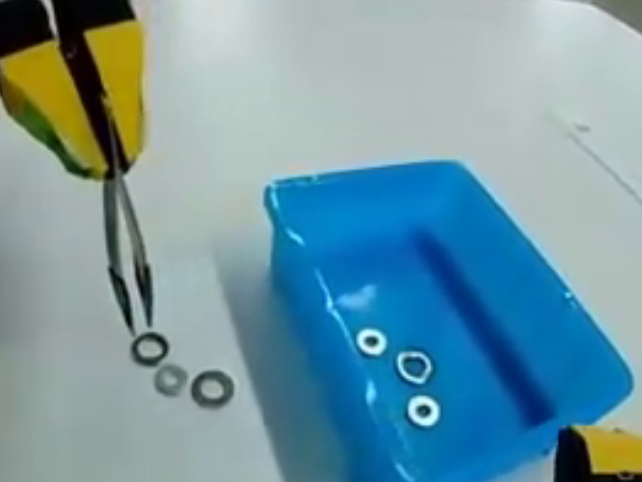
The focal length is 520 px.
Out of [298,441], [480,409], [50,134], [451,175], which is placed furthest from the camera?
[451,175]

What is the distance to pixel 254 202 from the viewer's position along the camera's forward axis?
0.325 meters

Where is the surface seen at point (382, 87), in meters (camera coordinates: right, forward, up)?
(0.060, 0.474, 0.144)

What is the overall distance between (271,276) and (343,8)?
49.1cm

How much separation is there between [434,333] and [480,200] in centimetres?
7.7

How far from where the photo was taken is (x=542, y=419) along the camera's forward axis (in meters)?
0.231

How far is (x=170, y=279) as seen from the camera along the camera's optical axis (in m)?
0.270

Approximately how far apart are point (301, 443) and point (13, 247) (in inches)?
7.70

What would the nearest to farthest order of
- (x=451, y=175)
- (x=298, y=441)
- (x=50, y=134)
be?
(x=50, y=134)
(x=298, y=441)
(x=451, y=175)

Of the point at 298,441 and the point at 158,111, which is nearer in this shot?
the point at 298,441

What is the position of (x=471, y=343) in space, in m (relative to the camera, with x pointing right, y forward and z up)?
(0.080, 0.265, -0.054)

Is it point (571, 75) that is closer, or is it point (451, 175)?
point (451, 175)

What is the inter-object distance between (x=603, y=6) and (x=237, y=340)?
3209 millimetres

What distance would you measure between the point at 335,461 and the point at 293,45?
0.437m

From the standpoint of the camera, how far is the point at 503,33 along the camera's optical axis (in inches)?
26.46

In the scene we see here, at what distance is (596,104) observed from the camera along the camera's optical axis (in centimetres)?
54.1

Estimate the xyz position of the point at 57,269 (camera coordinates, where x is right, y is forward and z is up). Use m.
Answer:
(-0.144, 0.260, -0.018)

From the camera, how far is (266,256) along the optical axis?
0.293 m

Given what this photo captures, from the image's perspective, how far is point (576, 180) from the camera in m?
0.405

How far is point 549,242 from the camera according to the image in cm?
34.0

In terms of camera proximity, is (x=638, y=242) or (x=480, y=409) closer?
(x=480, y=409)

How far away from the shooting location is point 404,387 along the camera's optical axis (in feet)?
0.783

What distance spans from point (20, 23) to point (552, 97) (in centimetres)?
53.7
